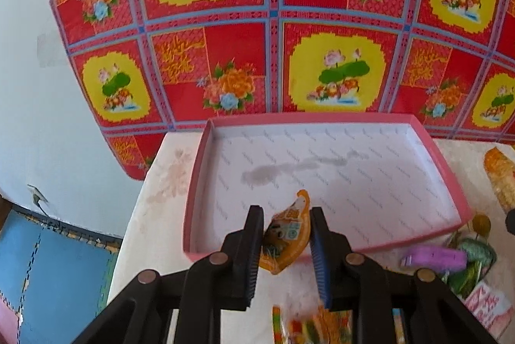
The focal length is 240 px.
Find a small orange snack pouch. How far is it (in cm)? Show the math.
Position in the image: (287, 233)
Edges: (270, 222), (308, 242)
Span in the image = √((308 - 270)² + (242 - 222)²) = 43 px
True span ≈ 2.1 cm
Distance = focal length · true span / span in the image = 240 · 2.1 / 43 = 11.7 cm
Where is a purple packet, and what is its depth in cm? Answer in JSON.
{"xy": [436, 258], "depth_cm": 14.6}
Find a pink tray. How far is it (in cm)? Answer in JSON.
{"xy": [443, 170], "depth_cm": 23.7}
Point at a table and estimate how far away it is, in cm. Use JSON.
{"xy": [154, 197], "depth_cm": 23.1}
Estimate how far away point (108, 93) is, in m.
0.258
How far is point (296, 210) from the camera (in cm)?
11.4
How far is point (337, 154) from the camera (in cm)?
28.4
